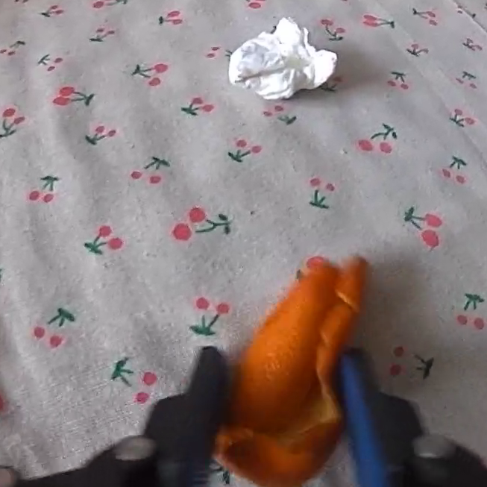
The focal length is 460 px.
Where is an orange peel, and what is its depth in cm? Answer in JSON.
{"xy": [294, 376], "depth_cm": 10.8}
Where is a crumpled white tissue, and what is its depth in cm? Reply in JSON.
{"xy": [283, 64], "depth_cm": 17.0}
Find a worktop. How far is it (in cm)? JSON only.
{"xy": [3, 227], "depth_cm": 13.8}
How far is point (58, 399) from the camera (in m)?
0.115
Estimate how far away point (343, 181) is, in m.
0.163
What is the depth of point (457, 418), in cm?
12.5
